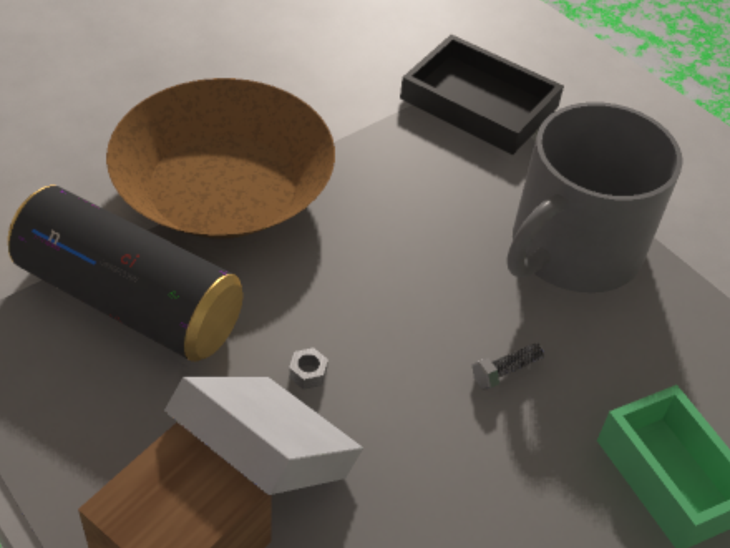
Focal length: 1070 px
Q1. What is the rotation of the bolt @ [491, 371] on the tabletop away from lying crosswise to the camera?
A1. 30°

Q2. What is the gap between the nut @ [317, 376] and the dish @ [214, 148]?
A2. 78 millimeters

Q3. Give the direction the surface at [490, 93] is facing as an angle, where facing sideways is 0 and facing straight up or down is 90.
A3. 90°

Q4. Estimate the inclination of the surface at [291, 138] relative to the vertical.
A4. 40°

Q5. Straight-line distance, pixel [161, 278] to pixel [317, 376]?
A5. 100 millimeters

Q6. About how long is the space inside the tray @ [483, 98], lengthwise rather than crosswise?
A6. 83 millimeters

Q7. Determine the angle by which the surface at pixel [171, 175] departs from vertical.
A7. 90°

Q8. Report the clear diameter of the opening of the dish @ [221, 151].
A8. 141 millimeters

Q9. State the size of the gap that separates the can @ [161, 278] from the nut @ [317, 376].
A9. 39 millimeters

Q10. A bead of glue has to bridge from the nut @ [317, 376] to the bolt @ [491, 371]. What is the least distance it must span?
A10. 80 millimeters

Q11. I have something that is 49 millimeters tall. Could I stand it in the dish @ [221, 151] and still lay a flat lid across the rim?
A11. no

